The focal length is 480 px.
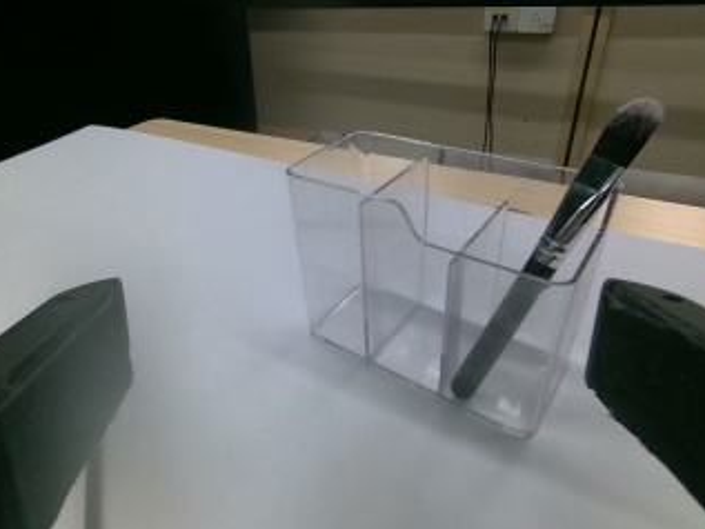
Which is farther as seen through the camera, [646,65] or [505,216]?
[646,65]

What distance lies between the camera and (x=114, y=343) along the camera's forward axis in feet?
0.260

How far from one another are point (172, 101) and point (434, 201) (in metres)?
1.051

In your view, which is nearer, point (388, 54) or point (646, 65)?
point (646, 65)

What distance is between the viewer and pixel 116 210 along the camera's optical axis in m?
0.413

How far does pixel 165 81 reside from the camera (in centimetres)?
108.5

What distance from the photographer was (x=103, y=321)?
0.249 feet

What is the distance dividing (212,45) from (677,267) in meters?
1.181

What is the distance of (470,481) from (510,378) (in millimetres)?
45

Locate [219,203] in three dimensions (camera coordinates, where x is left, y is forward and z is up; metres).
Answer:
(0.116, 0.412, 0.053)

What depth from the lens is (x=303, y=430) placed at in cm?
22.3

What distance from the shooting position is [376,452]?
0.697 feet

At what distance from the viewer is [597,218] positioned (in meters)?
0.202

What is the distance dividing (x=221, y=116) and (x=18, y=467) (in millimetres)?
1340

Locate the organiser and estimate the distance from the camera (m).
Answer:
(450,274), 0.190 m

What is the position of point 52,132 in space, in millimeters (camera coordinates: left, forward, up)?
(574, 874, 253)

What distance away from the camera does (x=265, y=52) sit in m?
1.652

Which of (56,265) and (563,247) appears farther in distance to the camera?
(56,265)
